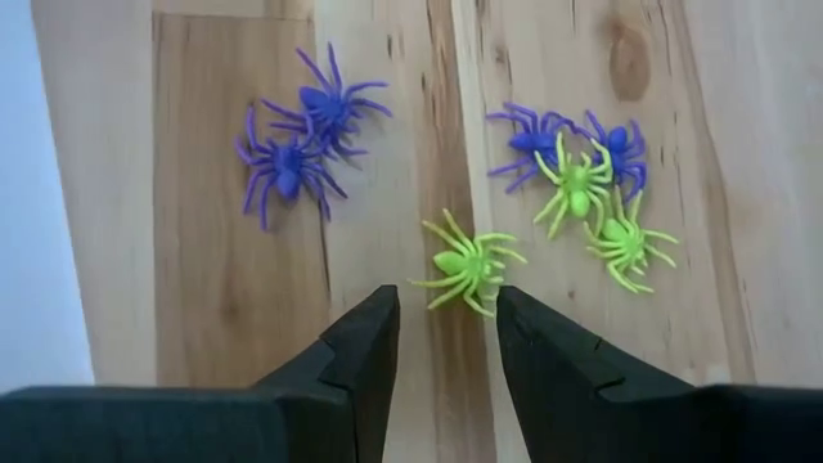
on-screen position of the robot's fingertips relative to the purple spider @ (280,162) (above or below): Below.
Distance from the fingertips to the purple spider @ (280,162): 6.1 cm.
